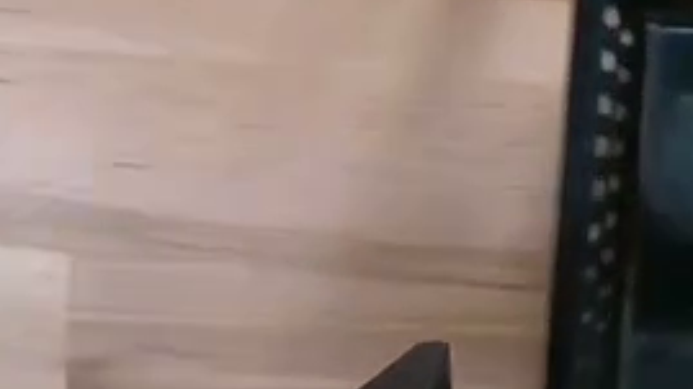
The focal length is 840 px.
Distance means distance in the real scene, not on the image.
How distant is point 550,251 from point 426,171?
31mm

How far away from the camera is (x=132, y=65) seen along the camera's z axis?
189 millimetres

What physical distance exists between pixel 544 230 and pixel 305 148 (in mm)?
53

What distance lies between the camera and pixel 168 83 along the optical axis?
18.8 centimetres

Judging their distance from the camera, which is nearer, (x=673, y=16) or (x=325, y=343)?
(x=673, y=16)

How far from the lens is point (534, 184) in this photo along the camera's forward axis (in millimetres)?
171

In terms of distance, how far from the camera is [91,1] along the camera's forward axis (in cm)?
19.1

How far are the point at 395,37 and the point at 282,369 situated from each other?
7.5 centimetres

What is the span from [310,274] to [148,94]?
51 millimetres

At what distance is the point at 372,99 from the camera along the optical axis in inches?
6.99

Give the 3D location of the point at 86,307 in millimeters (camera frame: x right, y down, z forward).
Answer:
(-55, 25, 195)

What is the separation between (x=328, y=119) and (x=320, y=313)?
4.1cm

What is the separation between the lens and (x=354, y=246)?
180 millimetres

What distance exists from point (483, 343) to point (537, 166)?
4.0cm

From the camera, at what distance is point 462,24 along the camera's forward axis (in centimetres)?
17.2

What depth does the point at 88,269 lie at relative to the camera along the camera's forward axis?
19.4 cm

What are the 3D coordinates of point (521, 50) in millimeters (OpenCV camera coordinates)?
(36, -30, 170)

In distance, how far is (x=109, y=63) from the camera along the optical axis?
0.191 metres

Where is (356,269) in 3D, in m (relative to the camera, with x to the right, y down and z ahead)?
(0.003, 0.016, 0.180)
